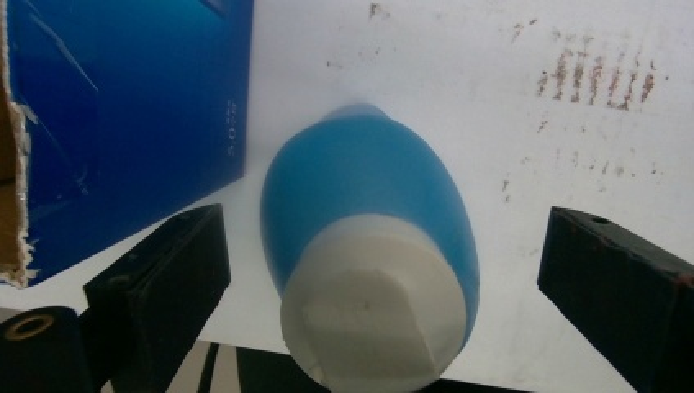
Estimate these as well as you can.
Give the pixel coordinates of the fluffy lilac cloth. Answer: This photo doesn't show any fluffy lilac cloth.
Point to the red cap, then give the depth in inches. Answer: I don't see any red cap in this image.
